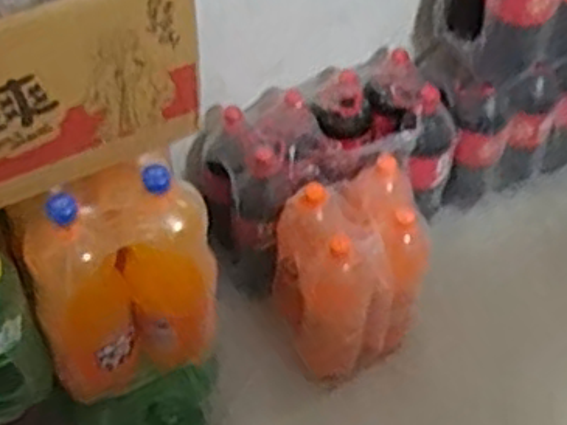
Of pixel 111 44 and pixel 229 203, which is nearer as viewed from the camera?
pixel 111 44

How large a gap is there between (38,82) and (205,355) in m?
0.509

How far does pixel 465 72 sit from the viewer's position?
1.546m

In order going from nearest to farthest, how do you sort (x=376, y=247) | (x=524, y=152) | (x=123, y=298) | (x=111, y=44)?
(x=111, y=44) < (x=123, y=298) < (x=376, y=247) < (x=524, y=152)

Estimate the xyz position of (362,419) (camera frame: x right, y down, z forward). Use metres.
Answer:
(0.134, 0.351, 1.498)

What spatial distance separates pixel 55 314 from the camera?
3.171ft

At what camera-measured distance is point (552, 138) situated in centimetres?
173.1

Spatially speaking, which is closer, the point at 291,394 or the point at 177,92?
the point at 177,92

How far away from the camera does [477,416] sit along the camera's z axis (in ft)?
5.000

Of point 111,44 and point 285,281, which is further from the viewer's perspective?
point 285,281

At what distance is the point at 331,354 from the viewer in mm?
1495

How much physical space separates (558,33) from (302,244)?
1.927 feet

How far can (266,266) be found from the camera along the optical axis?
1527 millimetres

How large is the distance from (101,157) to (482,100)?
887mm

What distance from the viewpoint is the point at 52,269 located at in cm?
92.0

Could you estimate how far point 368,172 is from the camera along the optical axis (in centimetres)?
144.4

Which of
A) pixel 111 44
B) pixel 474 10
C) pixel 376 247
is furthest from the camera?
pixel 474 10

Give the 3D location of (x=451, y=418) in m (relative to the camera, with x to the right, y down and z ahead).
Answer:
(0.284, 0.349, 1.508)

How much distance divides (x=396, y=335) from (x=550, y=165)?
0.537 m

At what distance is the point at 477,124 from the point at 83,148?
3.066 feet

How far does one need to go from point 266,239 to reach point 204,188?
0.473 ft

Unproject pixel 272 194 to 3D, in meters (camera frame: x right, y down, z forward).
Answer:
(-0.018, -0.030, 1.478)

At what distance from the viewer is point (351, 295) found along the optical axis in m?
1.358
